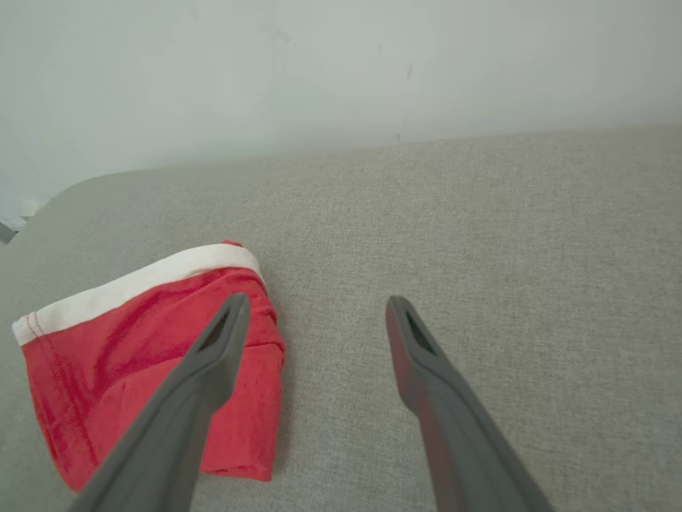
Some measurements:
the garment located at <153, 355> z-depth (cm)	21.0
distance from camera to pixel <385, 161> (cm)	34.2
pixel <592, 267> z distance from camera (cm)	21.9
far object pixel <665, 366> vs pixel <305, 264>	pixel <305, 264>
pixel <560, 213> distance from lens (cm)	24.9
